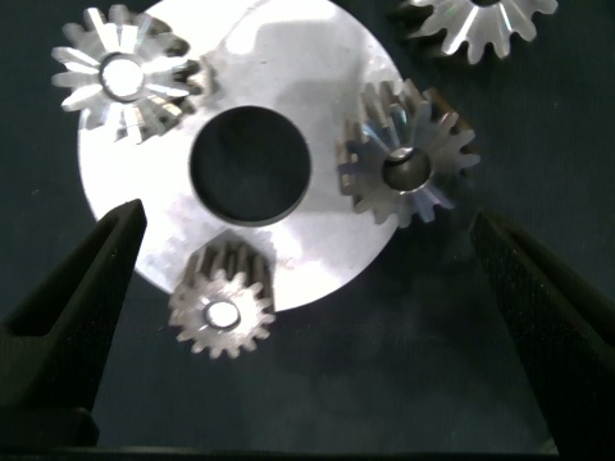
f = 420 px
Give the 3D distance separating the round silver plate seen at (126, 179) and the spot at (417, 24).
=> 12.5 cm
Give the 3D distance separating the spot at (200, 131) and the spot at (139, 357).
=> 12.2 cm
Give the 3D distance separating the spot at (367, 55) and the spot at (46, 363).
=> 14.4 cm
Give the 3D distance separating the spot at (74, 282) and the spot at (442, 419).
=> 22.4 cm
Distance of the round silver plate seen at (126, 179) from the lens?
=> 16.6 cm
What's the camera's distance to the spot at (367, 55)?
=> 15.9 cm
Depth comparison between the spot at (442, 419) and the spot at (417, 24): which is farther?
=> the spot at (442, 419)
